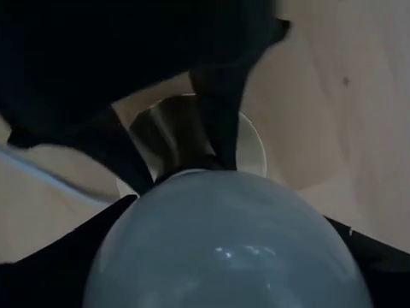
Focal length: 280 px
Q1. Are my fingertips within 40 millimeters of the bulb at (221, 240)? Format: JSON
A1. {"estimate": false}

